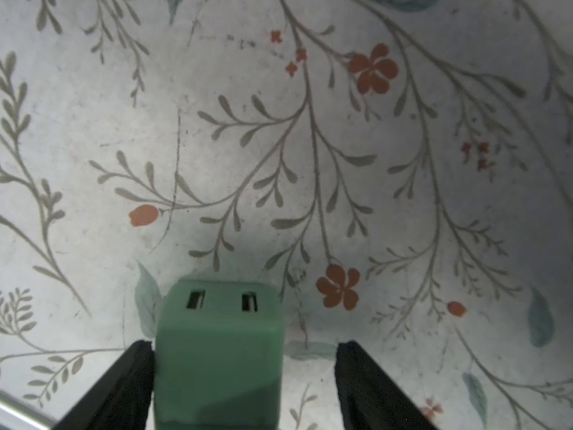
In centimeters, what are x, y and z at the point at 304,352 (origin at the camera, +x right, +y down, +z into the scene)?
(0.6, 5.2, 11.8)

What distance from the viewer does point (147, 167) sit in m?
0.091

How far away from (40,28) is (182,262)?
0.086 m

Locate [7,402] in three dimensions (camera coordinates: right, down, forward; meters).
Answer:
(-0.115, 0.072, 0.105)

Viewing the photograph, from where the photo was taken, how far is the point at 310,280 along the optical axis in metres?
0.111

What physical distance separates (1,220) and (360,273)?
5.26 inches

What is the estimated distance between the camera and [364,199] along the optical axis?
10.6 centimetres

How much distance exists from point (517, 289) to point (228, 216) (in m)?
0.118

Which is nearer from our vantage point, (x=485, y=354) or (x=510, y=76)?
(x=510, y=76)

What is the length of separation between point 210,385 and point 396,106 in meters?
0.104

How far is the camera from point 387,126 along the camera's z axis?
3.96 inches

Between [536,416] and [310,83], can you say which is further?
[536,416]

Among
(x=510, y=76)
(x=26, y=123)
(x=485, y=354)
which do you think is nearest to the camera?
(x=26, y=123)

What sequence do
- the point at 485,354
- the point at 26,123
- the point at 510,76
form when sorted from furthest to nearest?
the point at 485,354 → the point at 510,76 → the point at 26,123

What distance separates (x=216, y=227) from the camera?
10.0cm

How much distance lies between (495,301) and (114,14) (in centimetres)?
17.1

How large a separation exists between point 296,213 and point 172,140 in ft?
0.165

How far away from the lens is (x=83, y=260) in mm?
96

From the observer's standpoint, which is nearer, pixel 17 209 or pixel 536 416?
pixel 17 209

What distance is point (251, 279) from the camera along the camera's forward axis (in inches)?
4.21

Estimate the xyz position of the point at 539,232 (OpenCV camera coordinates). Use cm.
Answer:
(9.5, 0.6, 11.9)

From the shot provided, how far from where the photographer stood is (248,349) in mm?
84

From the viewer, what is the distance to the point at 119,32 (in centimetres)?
8.0
